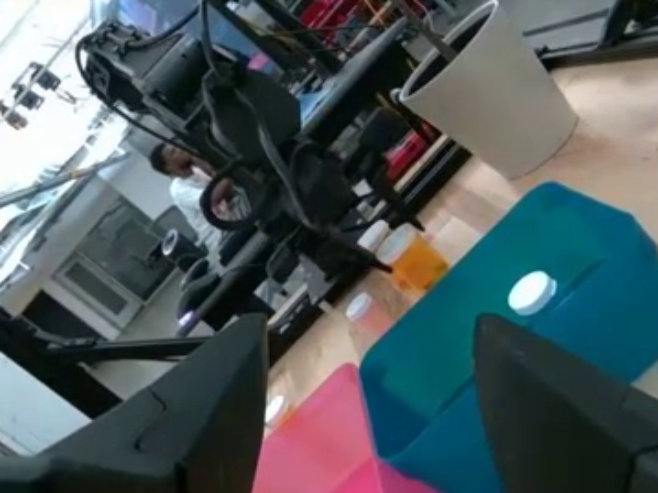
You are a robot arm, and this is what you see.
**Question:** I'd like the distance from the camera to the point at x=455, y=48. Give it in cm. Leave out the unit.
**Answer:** 63.6

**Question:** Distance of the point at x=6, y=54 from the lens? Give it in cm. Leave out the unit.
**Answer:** 390.5

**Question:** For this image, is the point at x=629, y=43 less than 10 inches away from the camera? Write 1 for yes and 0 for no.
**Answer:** 0

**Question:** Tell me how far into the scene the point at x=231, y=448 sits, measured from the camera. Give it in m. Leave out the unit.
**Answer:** 0.081

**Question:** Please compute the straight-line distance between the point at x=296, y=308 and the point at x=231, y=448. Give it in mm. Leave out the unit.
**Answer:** 771

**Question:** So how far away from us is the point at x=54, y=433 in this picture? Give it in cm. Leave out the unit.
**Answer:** 392.7

